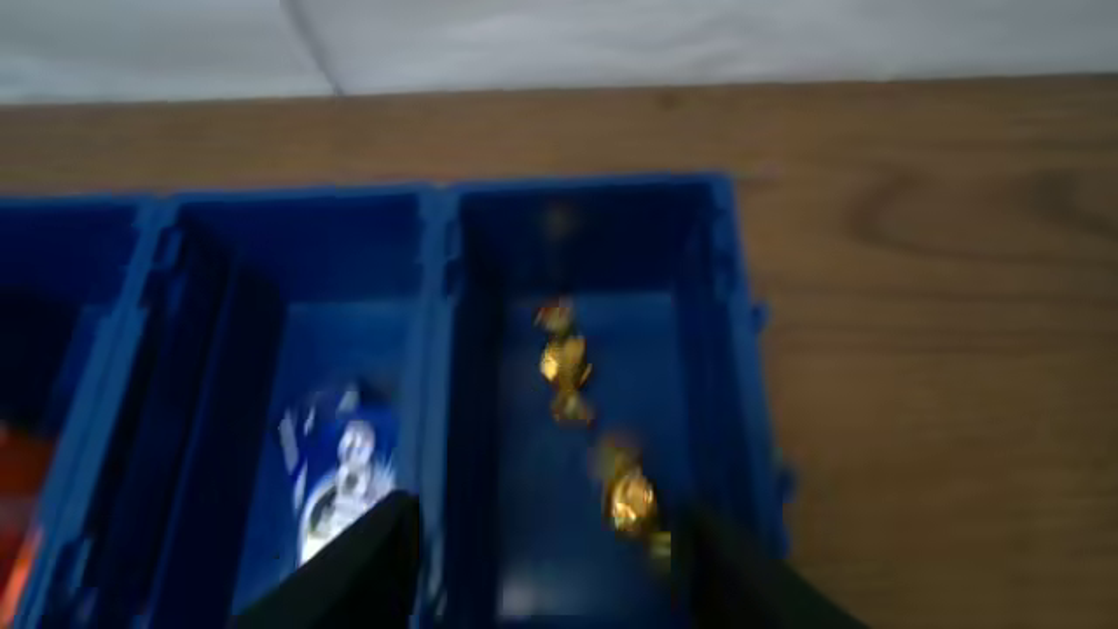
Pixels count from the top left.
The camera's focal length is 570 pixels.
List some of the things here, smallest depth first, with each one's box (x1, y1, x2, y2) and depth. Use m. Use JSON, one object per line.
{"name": "blue and white packet", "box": [278, 381, 398, 566], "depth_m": 0.199}
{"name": "gold wrapped candy", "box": [597, 437, 671, 570], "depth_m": 0.222}
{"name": "blue plastic bin", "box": [17, 175, 784, 627], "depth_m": 0.231}
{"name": "blue plastic bin", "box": [0, 197, 154, 626], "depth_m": 0.245}
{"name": "gold wrapped candy", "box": [535, 299, 594, 426], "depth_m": 0.249}

